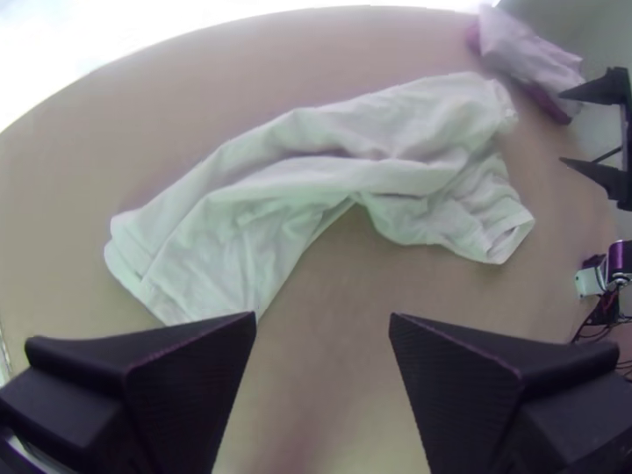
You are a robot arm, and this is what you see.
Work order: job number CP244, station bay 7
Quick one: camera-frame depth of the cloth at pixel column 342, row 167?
0.314 m

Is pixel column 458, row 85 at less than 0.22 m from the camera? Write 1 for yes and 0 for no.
0

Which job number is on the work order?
Job number CP244

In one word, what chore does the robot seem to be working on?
Folding

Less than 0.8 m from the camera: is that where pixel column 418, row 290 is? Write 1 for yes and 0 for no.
1

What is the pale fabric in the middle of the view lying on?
It is lying on a table with a rounded edge.

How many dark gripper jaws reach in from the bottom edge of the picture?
Two dark jaws reach in from the bottom edge.

